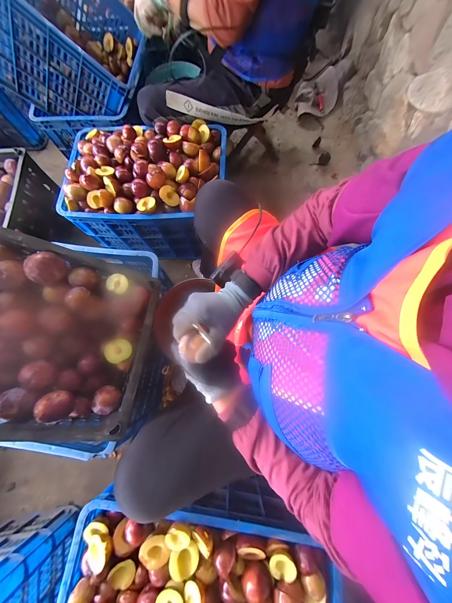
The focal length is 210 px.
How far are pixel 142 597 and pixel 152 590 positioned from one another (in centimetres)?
2.0

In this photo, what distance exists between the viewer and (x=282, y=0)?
0.535 m

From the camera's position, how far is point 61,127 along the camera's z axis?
0.804 metres

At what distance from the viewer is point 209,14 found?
1.706 ft

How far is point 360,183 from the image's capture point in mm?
259

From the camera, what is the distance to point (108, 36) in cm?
81.1

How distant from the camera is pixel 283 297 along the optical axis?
28.0cm

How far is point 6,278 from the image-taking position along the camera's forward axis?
1.276ft

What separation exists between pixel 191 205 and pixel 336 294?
1.806ft

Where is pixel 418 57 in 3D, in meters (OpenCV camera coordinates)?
(0.622, -0.789, 0.682)

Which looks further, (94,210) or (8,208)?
(8,208)

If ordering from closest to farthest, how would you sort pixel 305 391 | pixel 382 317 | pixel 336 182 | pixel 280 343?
pixel 382 317, pixel 305 391, pixel 280 343, pixel 336 182

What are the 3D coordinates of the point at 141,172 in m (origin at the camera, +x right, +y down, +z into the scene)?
(-0.257, -0.394, 0.643)

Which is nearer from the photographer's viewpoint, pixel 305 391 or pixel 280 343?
pixel 305 391

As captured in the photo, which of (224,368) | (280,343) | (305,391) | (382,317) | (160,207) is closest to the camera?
(382,317)

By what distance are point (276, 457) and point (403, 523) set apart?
0.176m

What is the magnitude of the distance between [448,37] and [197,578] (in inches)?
56.00

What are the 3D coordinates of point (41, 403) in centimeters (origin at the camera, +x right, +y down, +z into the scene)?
(-35.2, 19.5, 40.3)

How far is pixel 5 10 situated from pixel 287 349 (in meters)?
1.110

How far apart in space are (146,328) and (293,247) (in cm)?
36.3

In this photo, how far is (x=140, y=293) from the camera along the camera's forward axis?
1.604 feet

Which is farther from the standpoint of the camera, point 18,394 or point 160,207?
point 160,207

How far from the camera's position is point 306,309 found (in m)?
0.246
